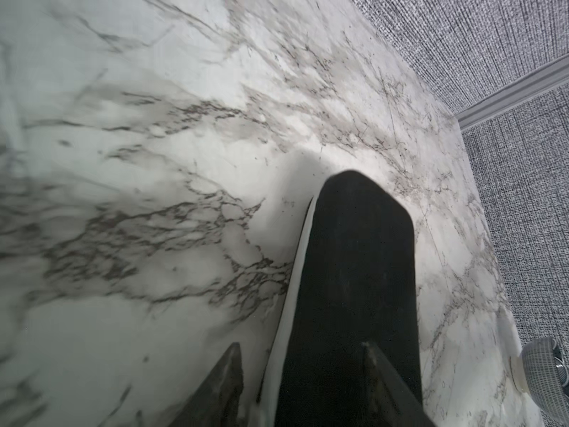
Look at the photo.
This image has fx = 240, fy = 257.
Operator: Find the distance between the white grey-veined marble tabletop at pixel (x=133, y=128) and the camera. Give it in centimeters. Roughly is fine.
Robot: roughly 11cm
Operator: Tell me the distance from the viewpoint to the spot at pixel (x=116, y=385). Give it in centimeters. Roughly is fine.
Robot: roughly 8cm
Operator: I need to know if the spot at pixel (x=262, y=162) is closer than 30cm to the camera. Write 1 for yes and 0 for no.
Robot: 1
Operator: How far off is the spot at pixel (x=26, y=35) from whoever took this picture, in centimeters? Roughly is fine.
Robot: roughly 9cm
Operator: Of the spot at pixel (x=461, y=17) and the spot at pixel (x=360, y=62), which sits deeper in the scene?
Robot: the spot at pixel (x=461, y=17)
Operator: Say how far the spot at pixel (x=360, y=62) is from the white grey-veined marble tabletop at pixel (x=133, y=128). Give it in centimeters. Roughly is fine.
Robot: roughly 27cm
